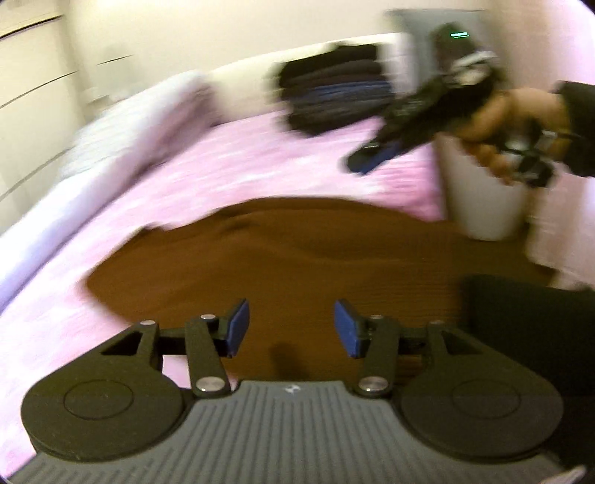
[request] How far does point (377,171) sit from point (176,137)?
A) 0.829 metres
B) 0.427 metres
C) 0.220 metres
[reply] A
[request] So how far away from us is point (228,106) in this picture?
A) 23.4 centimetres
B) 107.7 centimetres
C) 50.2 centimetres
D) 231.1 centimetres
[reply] B
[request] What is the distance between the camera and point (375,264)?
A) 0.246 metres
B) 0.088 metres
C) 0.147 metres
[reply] A
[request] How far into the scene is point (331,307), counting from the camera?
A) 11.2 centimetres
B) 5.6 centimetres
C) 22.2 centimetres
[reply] C
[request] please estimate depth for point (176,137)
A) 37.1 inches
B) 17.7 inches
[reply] A
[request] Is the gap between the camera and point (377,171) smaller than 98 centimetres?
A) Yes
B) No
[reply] A
